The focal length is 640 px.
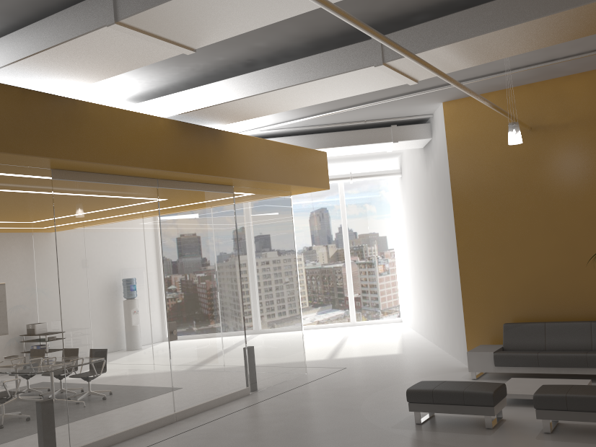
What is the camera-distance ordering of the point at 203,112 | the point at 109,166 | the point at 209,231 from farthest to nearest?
the point at 209,231 → the point at 203,112 → the point at 109,166

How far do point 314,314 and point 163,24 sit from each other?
1421 cm

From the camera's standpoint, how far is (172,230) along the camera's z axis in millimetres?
8828

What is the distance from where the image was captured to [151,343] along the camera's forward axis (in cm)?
826

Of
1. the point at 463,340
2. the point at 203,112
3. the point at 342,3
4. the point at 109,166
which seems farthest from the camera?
the point at 463,340

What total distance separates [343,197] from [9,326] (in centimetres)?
1335

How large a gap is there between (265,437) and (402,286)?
11.2 metres

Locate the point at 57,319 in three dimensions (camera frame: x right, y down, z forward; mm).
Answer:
(-2690, 1069, 7054)

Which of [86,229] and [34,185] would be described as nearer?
[34,185]

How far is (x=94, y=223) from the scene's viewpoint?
7.68m

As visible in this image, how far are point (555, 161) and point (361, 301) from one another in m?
9.61

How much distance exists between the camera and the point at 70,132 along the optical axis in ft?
22.6

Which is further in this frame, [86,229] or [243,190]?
[243,190]

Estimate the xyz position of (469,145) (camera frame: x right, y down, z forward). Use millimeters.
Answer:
(2855, -1292, 10796)

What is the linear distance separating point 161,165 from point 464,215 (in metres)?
5.32

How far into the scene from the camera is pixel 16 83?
21.9ft

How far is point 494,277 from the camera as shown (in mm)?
10556

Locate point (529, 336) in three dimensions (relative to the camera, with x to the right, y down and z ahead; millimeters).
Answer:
(3531, 1722, 9839)

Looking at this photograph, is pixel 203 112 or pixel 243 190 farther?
pixel 243 190

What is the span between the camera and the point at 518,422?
7.15 metres

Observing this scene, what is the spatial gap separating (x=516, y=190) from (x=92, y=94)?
665 centimetres

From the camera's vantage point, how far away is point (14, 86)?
635 centimetres

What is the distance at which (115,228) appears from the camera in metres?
7.95
